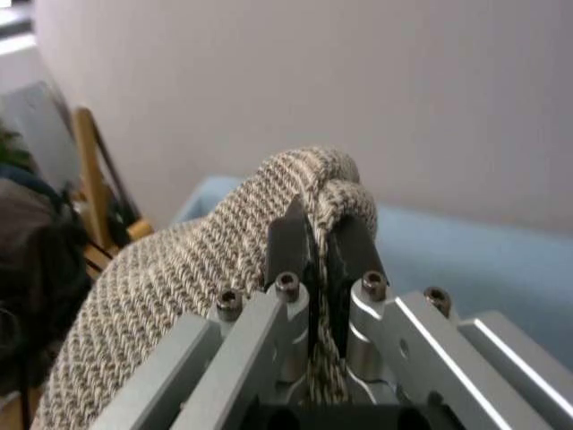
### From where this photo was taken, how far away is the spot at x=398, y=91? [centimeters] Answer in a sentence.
Seen from the camera, the spot at x=398, y=91 lies at a depth of 61.7 cm.

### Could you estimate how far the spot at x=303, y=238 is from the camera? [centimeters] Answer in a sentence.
The camera sees the spot at x=303, y=238 at a depth of 11.1 cm.

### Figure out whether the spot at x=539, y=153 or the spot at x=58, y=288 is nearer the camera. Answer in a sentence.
Between the spot at x=58, y=288 and the spot at x=539, y=153, the one closer to the camera is the spot at x=539, y=153.

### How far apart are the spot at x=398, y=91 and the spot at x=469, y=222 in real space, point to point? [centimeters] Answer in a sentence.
The distance from the spot at x=398, y=91 to the spot at x=469, y=222 is 24.5 cm.

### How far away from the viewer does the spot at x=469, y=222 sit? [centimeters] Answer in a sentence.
The image puts the spot at x=469, y=222 at a depth of 56.3 cm.

